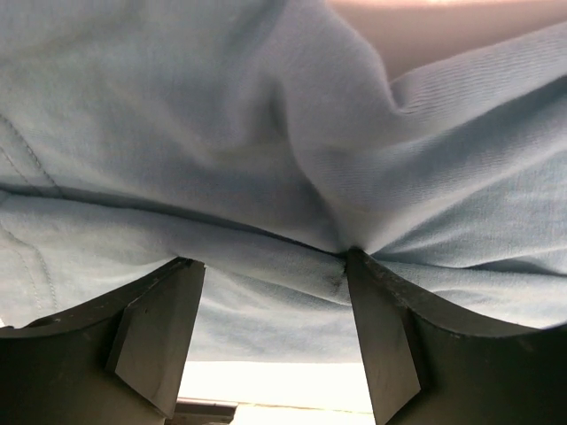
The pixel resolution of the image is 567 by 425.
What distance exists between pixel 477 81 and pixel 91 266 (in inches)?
6.27

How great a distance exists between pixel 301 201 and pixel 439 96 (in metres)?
0.057

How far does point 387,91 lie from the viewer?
93 mm

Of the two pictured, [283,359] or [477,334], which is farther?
[283,359]

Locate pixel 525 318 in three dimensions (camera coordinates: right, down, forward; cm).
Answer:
(12.5, 5.2, 17.8)

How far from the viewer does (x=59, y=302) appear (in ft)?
0.582

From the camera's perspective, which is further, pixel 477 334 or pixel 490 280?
pixel 490 280

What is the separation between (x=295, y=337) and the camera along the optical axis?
0.199 m

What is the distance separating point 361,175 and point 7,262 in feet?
0.516

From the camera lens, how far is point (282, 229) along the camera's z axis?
0.134 m

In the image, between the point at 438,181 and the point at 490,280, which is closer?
the point at 438,181

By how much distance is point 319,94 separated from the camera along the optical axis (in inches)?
3.73

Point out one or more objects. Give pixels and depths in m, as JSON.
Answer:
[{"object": "grey-blue shirt", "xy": [267, 133], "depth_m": 0.108}]

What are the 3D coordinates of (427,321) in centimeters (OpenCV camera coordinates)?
(2.9, 2.2, 7.1)

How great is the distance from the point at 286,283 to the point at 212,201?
49 mm

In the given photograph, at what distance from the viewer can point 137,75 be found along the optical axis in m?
0.093

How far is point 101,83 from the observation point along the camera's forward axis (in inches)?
3.77

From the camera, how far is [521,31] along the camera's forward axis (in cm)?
8.7
